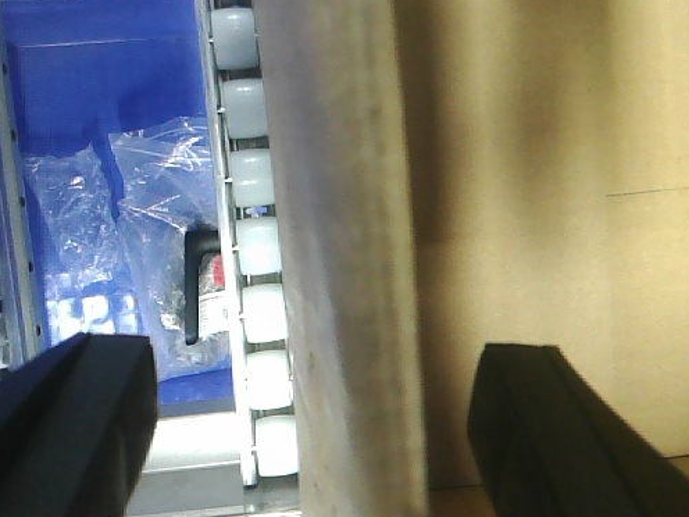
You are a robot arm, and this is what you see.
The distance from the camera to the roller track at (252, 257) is 0.331 m.
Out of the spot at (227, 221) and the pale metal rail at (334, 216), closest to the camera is the pale metal rail at (334, 216).
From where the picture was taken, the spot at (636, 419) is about 0.325 m away.
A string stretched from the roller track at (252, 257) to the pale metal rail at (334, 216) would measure 0.261 m.
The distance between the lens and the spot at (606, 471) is 0.088 m.
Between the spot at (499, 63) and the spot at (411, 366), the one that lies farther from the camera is the spot at (499, 63).
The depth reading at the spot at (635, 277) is 0.319 m.
